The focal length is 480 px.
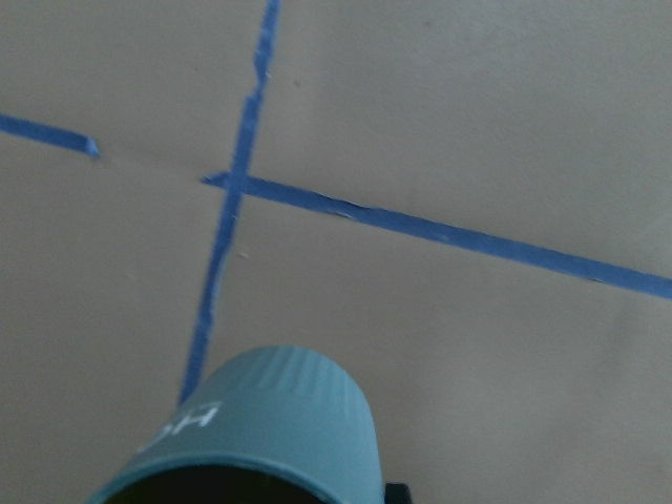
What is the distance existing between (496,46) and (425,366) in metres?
0.16

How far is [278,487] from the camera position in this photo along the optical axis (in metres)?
0.16

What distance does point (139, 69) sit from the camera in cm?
23.9

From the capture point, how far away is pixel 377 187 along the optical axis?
0.769 ft

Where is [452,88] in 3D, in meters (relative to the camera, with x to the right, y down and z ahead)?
(0.055, -0.076, 0.228)

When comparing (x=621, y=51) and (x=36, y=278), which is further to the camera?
(x=36, y=278)

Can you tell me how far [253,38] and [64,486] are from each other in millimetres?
253

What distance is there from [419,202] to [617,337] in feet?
0.38

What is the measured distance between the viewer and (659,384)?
23.1 cm

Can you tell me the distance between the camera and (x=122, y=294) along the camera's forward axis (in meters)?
0.25

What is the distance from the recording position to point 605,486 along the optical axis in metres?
0.24

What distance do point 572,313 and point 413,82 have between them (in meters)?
0.13

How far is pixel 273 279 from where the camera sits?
0.24m

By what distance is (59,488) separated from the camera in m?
0.26

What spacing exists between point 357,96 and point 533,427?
0.601 ft

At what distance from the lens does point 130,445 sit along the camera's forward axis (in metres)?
0.25

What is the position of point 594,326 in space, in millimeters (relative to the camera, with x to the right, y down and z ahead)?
(124, 36, 232)

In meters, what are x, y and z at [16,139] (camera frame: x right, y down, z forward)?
(-0.163, -0.057, 0.246)

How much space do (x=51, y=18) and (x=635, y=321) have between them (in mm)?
321

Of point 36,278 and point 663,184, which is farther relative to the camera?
point 36,278
